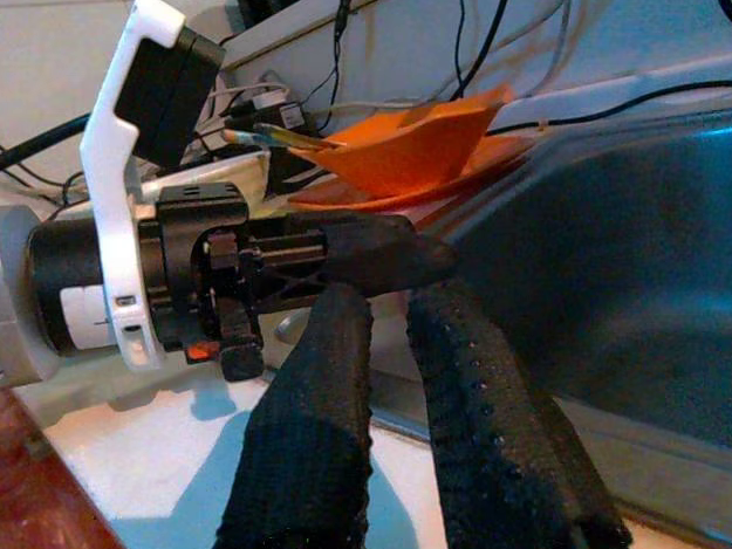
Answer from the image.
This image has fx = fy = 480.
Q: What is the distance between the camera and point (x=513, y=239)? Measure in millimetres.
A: 335 mm
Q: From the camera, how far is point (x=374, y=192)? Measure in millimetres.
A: 400 mm
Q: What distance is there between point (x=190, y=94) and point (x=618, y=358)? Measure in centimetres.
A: 38.0 cm
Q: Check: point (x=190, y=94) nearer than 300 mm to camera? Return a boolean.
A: true
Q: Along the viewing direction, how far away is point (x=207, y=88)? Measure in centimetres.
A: 14.9 cm
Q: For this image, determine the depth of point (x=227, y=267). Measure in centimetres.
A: 15.8 cm
